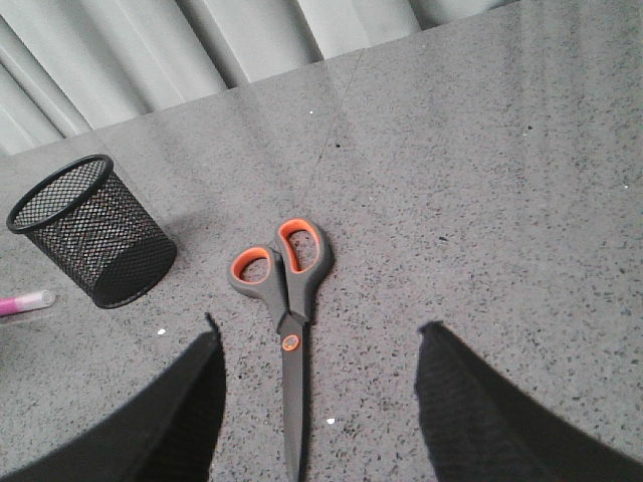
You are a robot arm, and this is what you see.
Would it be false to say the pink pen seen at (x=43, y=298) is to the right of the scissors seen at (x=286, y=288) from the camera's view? Yes.
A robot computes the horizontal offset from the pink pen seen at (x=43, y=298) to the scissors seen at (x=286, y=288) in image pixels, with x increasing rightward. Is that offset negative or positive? Positive.
